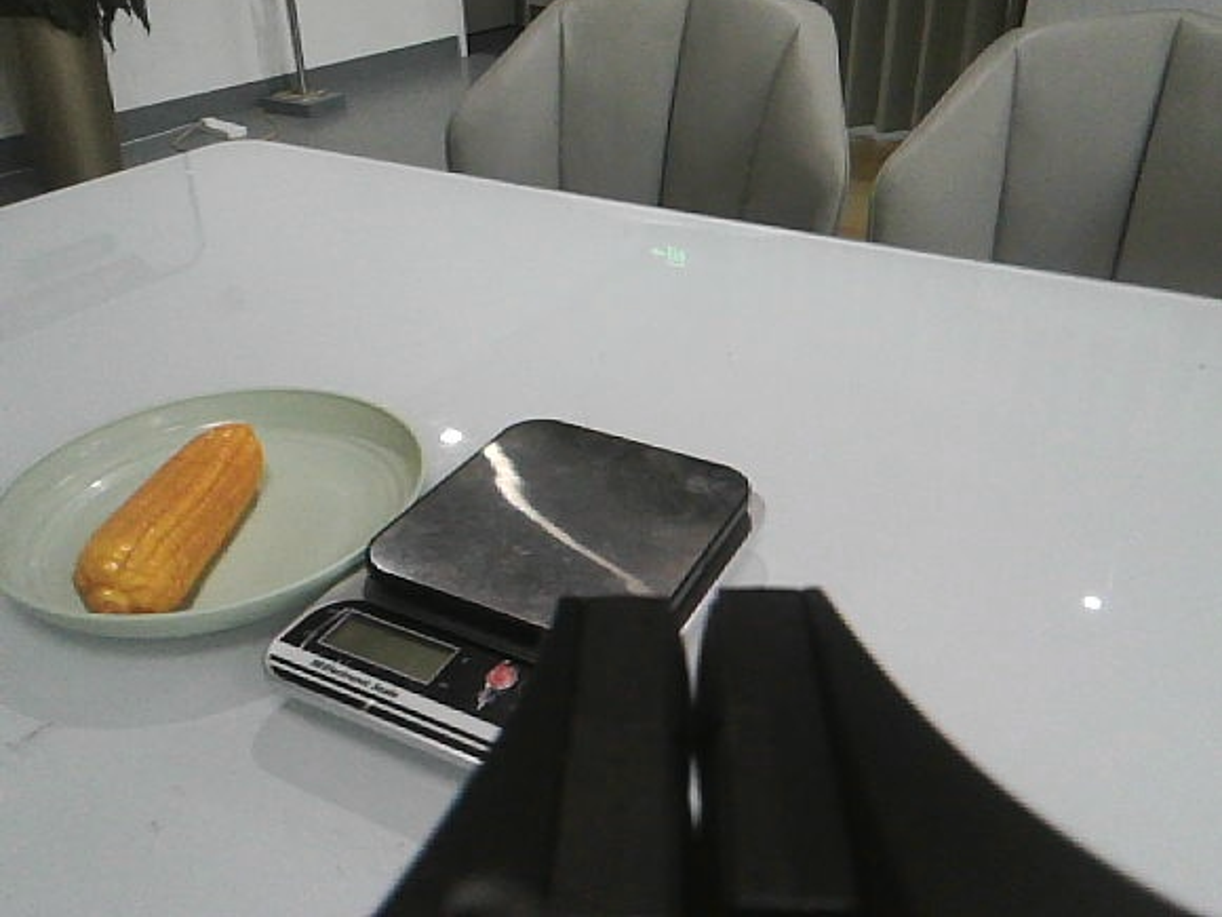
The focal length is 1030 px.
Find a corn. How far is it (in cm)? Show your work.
Position in the image: (142, 563)
Endpoints: (140, 488), (211, 559)
Size in pixels = √((211 - 140)² + (559 - 488)²) = 100 px
True size ≈ 4.5 cm
Distance from the camera = focal length × true size / size in pixels = 1030 × 4.5 / 100 = 46.4 cm
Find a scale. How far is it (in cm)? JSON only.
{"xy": [418, 648], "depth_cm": 41.4}
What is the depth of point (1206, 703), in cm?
43.2
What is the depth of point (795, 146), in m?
1.14
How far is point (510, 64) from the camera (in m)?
1.25
